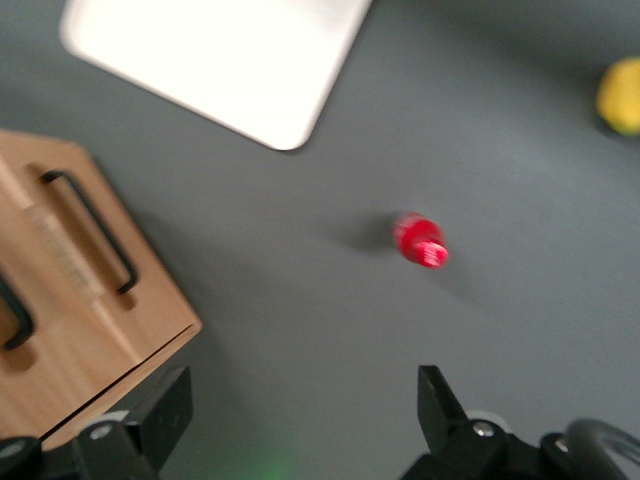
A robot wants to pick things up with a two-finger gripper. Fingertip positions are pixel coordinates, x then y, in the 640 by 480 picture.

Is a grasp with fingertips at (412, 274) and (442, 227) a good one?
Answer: Yes

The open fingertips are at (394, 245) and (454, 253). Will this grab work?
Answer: Yes

